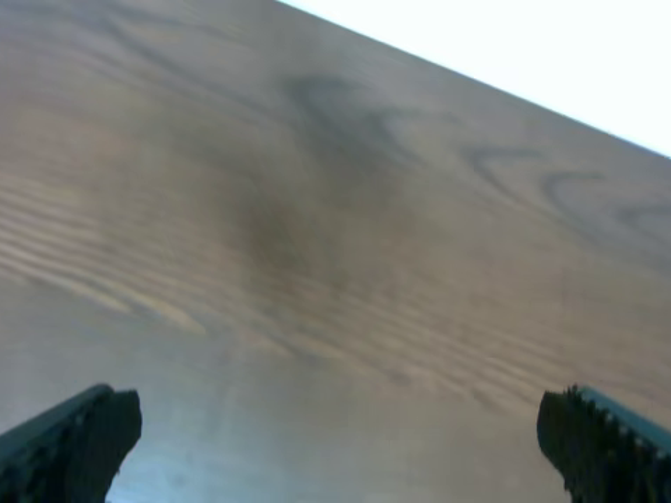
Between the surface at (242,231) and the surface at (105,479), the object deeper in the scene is the surface at (242,231).
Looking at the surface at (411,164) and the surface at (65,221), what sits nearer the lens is the surface at (65,221).
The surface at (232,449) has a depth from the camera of 13.8 in.
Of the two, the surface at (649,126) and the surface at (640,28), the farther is the surface at (649,126).
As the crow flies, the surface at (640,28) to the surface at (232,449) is 20.3 in.
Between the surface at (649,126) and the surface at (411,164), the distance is 11.8 in.
